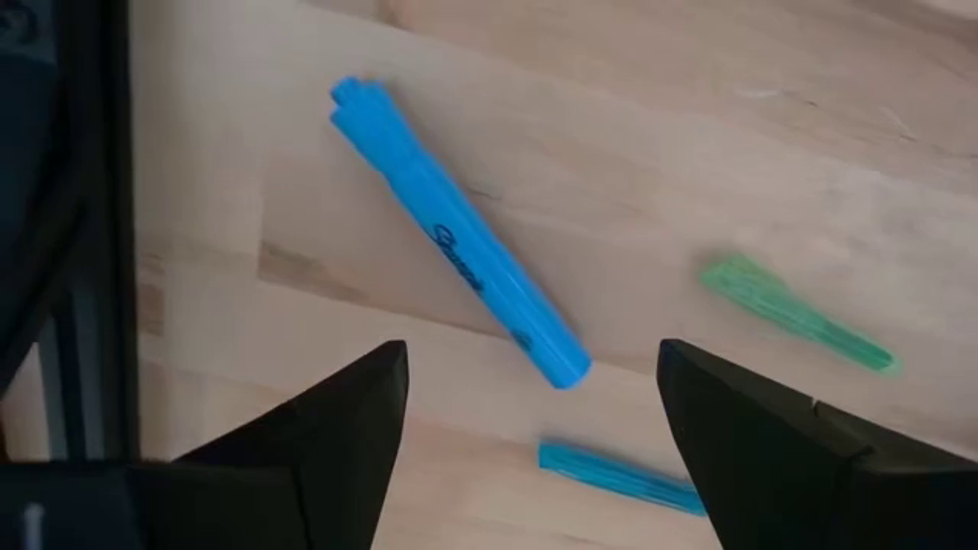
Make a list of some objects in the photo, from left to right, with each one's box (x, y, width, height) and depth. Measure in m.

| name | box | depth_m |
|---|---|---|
| blue highlighter marker | [332, 78, 259, 312] | 0.139 |
| green marker | [700, 254, 200, 120] | 0.175 |

